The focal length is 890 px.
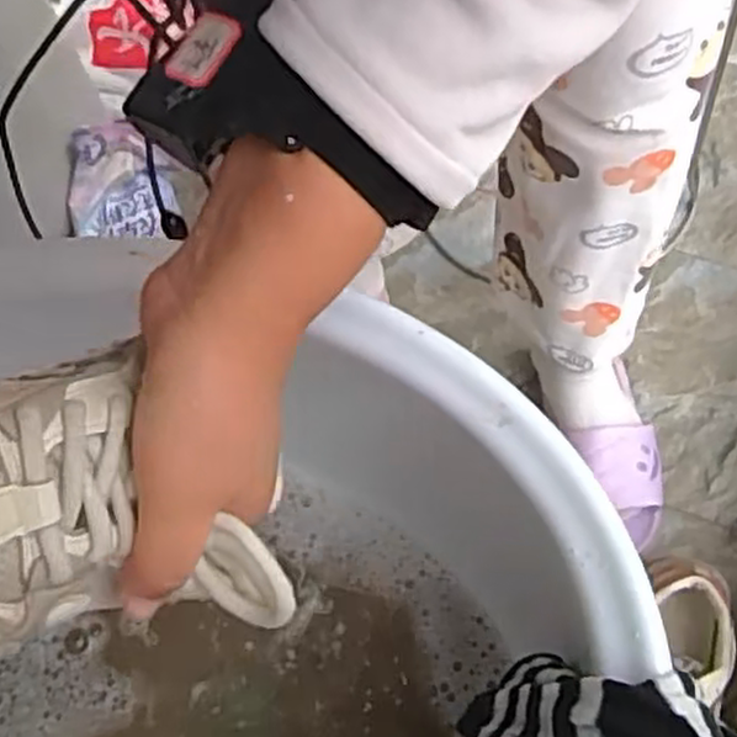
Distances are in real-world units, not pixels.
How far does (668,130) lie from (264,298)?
405mm

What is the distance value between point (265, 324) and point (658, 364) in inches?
28.69

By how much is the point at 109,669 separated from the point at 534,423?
0.343 meters

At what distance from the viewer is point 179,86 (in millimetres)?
315

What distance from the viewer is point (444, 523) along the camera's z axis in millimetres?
600

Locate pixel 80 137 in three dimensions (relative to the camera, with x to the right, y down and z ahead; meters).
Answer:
(-0.303, -0.244, 0.990)

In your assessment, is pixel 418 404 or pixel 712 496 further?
pixel 712 496

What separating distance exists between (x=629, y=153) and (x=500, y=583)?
0.298 m

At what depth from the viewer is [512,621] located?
560 mm

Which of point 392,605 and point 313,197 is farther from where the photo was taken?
point 392,605

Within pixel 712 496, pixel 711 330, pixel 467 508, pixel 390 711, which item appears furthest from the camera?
pixel 711 330

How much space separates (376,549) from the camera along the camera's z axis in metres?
0.599

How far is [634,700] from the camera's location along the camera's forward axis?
33.0cm

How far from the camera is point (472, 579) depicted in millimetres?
582

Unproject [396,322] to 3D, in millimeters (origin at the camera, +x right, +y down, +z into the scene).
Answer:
(14, -23, 448)

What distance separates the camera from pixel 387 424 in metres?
0.632

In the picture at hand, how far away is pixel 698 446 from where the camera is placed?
2.887 ft

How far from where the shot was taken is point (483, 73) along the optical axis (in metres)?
0.270

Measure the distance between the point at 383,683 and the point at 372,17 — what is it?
16.17 inches

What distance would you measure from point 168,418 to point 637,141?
0.413m

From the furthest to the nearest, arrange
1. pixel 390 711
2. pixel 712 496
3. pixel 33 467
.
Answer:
pixel 712 496 > pixel 390 711 > pixel 33 467

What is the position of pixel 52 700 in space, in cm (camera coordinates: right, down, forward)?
(-20.1, 21.3, 57.7)

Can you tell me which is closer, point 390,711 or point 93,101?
point 390,711
